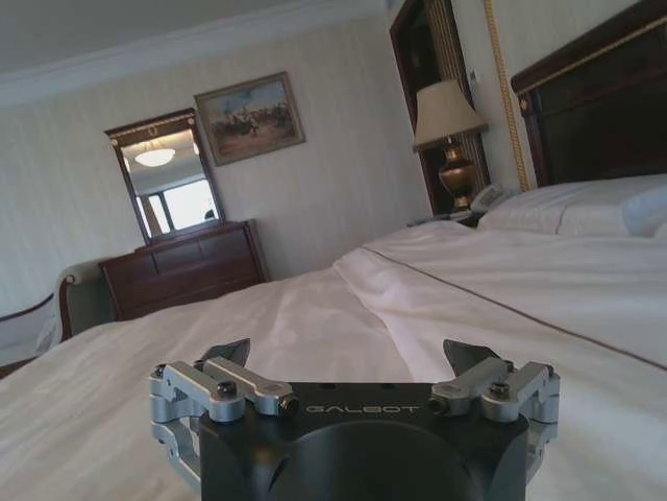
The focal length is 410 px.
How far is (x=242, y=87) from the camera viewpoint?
3.363 m

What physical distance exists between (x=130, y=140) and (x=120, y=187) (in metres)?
0.395

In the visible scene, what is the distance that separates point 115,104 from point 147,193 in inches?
29.61

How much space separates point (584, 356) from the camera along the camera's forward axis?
0.367m

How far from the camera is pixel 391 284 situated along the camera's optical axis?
846 millimetres

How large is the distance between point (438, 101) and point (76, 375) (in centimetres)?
205.3

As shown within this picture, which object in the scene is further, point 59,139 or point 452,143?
point 59,139

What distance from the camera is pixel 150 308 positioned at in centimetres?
303.5

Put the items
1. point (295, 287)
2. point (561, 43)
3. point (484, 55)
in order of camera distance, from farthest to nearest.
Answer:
point (484, 55) → point (561, 43) → point (295, 287)

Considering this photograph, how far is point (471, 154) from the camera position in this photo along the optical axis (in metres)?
2.536

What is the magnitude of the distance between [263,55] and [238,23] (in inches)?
12.38

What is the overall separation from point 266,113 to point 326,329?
2.927 metres

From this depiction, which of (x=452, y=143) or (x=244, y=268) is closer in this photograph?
(x=452, y=143)

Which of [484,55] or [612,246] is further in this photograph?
[484,55]

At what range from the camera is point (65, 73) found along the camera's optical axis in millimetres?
3219

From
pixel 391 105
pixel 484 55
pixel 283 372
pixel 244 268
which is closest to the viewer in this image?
pixel 283 372

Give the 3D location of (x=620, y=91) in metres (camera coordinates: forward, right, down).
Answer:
(1.331, 0.960, -0.532)

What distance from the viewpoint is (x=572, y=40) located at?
151.5cm

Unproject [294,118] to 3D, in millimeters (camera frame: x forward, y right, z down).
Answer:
(3431, -290, -1133)

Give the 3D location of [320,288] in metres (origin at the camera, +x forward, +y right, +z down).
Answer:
(1.196, -0.025, 0.103)

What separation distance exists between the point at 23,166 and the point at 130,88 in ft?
3.517

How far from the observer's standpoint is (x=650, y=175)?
1.233 meters

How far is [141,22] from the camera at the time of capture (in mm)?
2935
